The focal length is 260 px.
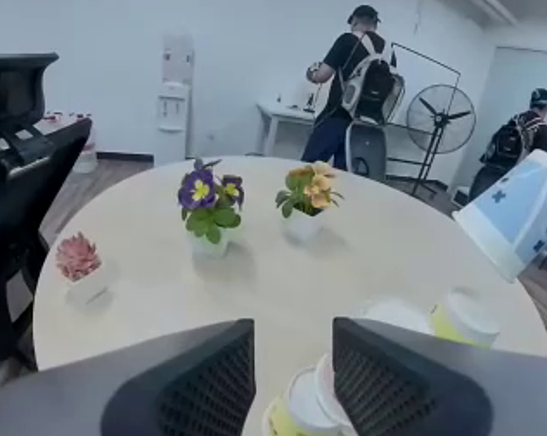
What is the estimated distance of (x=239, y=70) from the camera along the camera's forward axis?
234.0 cm

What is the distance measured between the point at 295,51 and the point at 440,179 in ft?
9.116

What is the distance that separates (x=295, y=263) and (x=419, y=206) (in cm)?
55.3

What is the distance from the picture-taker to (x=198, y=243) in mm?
410

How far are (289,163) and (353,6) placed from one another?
260.4 cm

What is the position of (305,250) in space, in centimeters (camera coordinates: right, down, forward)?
(6.0, 6.1, 48.9)

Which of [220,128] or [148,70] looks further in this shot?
[220,128]

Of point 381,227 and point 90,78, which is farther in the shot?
point 90,78

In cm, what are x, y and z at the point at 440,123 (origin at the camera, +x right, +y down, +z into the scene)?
(186.6, -103.9, 247.5)

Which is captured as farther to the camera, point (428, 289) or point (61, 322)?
point (428, 289)

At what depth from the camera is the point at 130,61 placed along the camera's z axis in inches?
79.81

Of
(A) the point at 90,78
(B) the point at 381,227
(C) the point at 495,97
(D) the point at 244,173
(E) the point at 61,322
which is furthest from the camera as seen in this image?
(C) the point at 495,97

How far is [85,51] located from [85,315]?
2.725 m

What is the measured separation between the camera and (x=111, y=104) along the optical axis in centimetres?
216.3

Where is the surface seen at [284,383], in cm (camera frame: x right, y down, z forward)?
(1.0, 18.4, 26.8)

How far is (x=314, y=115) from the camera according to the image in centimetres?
247.1

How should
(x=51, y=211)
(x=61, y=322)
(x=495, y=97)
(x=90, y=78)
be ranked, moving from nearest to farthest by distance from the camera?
(x=61, y=322)
(x=51, y=211)
(x=90, y=78)
(x=495, y=97)

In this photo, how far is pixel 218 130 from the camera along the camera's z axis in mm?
2588

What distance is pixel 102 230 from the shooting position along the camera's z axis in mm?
431

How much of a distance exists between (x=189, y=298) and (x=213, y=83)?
2.496m

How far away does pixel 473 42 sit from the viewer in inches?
106.24

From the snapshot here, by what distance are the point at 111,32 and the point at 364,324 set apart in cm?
289.2

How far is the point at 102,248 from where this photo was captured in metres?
0.396
